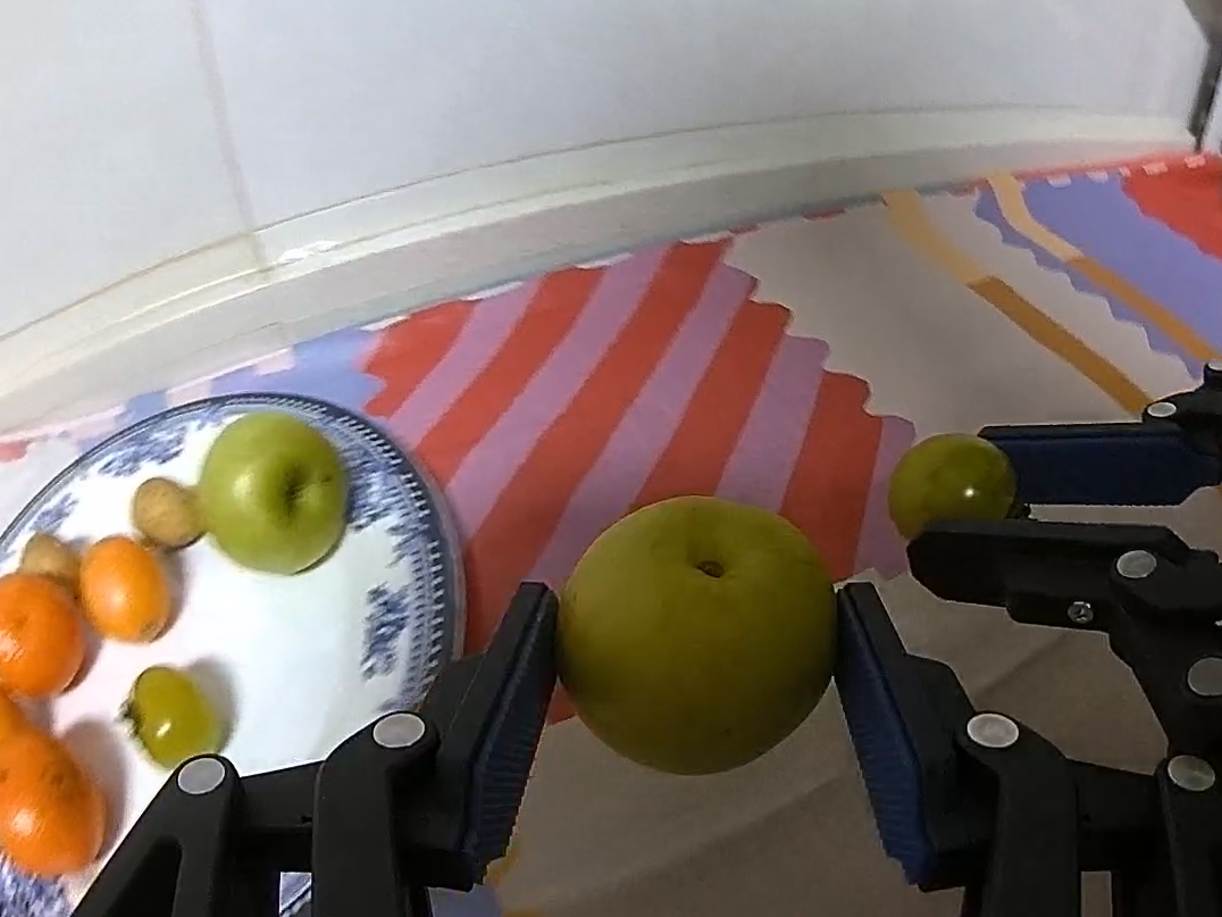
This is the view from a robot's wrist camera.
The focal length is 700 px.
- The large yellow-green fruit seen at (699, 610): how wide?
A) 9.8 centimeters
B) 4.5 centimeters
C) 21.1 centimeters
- B)
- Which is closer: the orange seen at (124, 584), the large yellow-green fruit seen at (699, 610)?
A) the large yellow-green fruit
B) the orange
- A)
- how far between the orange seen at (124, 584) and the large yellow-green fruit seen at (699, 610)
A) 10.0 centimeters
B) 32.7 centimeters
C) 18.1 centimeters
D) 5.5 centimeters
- C)
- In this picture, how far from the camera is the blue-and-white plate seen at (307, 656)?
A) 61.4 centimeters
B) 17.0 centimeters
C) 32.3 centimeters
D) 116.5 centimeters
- B)
